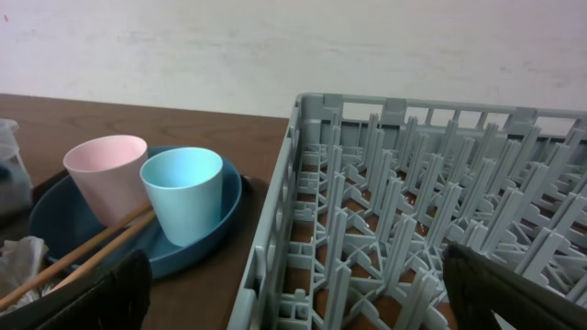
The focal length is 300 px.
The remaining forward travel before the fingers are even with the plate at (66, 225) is 180 millimeters.
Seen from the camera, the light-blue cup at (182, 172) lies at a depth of 314 millimeters.
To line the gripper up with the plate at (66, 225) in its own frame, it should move 235 millimeters to the left and 115 millimeters down.
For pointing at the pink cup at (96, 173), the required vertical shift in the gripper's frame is down.
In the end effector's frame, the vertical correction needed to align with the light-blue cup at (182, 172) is 68 millimeters down.
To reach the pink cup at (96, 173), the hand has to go left.
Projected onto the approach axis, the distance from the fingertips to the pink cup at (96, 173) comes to 173 millimeters.
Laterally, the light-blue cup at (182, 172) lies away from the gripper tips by 116 millimeters to the left.
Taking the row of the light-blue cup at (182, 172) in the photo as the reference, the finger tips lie below it.
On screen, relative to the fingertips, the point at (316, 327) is lower.
